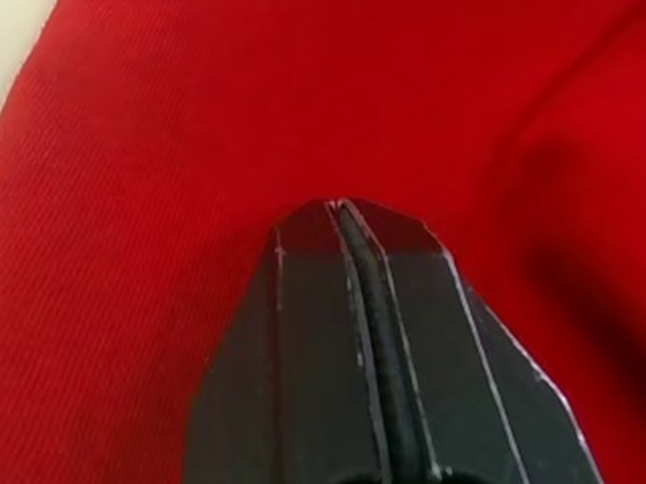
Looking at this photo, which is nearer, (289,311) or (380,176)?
(289,311)

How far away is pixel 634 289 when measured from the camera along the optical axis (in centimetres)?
8.7

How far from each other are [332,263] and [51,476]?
3.4cm

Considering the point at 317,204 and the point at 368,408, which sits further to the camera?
the point at 317,204

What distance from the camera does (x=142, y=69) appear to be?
9.9 cm

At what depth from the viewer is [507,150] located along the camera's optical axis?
10.5 centimetres

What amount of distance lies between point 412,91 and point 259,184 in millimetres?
26

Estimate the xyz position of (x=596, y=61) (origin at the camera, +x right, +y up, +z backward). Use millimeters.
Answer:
(37, 25, -109)

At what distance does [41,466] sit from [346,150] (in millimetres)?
53

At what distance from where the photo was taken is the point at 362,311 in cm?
6.9

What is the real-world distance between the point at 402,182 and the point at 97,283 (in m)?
0.041

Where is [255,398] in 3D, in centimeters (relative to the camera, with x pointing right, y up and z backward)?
(-0.5, -1.2, -6.4)

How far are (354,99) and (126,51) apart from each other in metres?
0.031

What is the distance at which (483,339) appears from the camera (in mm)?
69

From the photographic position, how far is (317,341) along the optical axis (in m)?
0.066

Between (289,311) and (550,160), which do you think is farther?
(550,160)

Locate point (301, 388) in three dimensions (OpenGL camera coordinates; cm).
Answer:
(-0.2, -1.1, -6.3)

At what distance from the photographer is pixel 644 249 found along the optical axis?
0.290ft

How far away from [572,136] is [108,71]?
59 millimetres

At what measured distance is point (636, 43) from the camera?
0.109 m

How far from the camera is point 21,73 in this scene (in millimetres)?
100
